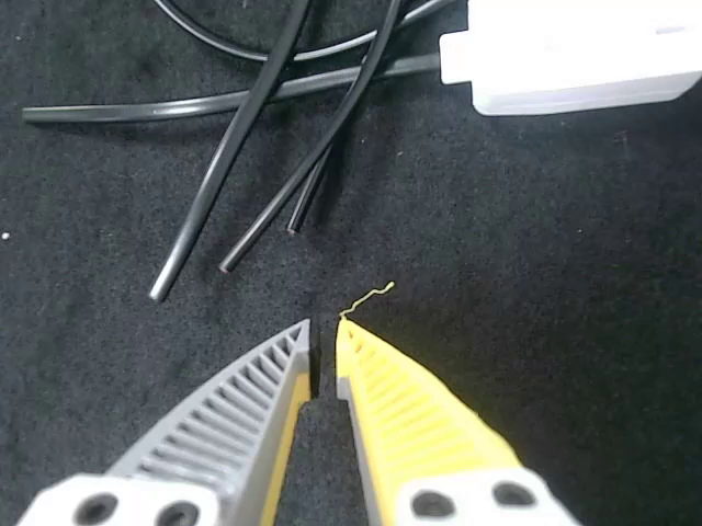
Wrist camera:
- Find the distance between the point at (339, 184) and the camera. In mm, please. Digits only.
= 139
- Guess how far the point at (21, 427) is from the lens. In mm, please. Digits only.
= 153
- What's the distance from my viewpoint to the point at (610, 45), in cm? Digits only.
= 10.9
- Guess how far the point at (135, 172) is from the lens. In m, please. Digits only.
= 0.152
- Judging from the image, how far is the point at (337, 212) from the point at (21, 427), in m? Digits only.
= 0.118
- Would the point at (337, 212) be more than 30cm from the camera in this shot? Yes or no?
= No
